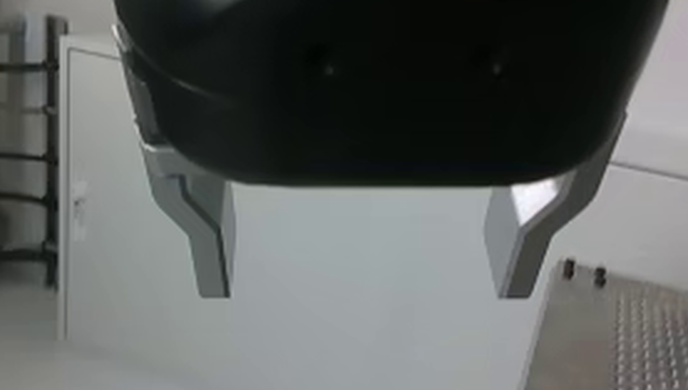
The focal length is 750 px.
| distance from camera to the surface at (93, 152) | 152.0 centimeters |
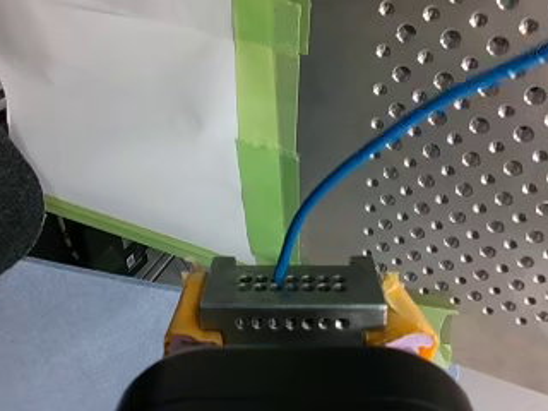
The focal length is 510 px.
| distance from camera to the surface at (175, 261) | 105.7 centimeters |
